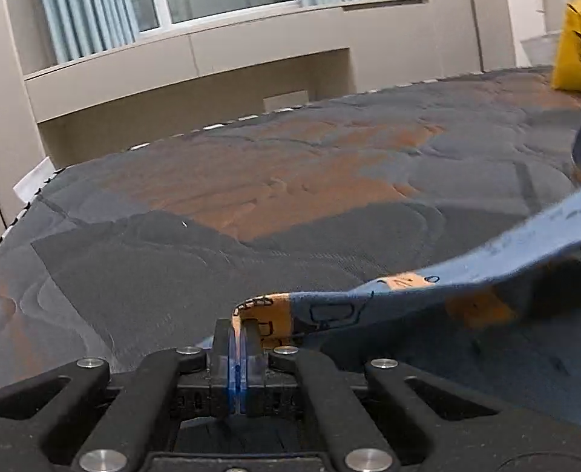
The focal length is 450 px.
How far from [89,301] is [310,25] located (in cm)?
161.5

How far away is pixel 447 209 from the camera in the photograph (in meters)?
0.508

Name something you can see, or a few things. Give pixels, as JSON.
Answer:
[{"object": "pants", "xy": [462, 289]}]

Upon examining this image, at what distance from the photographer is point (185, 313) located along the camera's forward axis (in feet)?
1.303

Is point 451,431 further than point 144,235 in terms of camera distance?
No

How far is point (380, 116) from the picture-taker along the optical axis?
41.17 inches

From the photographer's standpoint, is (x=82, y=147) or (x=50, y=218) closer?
(x=50, y=218)

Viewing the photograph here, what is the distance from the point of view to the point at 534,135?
723 mm

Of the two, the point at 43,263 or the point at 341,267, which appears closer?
the point at 341,267

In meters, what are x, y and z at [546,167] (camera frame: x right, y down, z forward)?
(0.373, -0.094, 0.575)

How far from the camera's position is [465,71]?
1.994m

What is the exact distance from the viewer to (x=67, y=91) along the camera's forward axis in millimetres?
1527

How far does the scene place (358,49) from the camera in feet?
5.955

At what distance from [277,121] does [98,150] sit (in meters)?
1.167

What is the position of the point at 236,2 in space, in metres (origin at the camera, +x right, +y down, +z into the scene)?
(-0.275, -1.307, 2.284)

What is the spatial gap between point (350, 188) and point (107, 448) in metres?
0.584

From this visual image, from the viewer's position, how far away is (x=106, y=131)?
194.4 centimetres

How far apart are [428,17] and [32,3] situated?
6.110ft
